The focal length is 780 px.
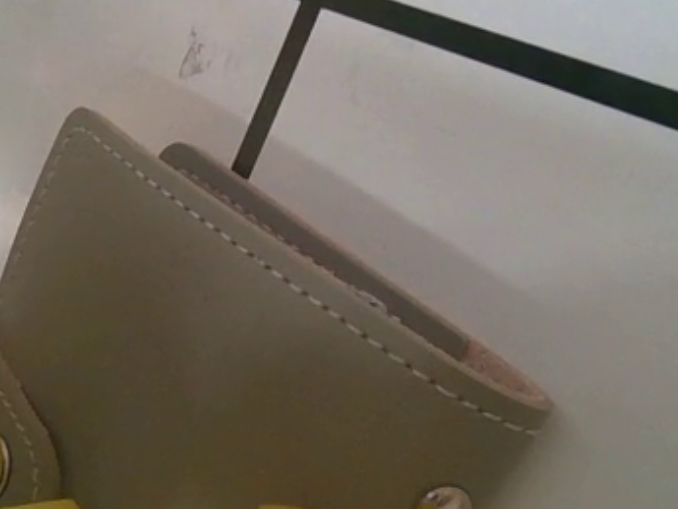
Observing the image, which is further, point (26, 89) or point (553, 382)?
point (26, 89)

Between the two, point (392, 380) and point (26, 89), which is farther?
point (26, 89)

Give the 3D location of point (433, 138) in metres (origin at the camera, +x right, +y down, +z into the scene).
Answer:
(0.012, -0.015, 0.104)

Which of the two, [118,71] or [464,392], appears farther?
[118,71]

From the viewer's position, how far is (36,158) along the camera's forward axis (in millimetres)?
144

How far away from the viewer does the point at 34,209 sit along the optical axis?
0.116 m

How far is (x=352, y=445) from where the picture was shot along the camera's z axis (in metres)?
0.090

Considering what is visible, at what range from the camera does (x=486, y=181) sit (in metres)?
0.101

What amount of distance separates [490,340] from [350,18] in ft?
0.161

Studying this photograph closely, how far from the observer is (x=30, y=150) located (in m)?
0.145

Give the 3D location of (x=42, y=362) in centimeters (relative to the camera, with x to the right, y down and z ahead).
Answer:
(-4.4, 1.6, 11.1)

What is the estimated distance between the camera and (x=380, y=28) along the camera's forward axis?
4.31 inches

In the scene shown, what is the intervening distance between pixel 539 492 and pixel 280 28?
0.074 metres

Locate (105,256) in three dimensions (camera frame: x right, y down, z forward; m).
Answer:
(-0.033, 0.000, 0.107)

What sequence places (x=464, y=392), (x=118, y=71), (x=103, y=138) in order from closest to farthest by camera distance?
(x=464, y=392) → (x=103, y=138) → (x=118, y=71)

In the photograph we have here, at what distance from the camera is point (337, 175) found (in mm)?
111

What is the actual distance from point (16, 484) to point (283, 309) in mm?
49

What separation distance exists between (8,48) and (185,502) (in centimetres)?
10.2

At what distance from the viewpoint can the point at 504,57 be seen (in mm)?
101

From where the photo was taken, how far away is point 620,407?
0.091m

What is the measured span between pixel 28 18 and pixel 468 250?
10.2cm

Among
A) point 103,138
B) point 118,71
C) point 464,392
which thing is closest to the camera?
point 464,392
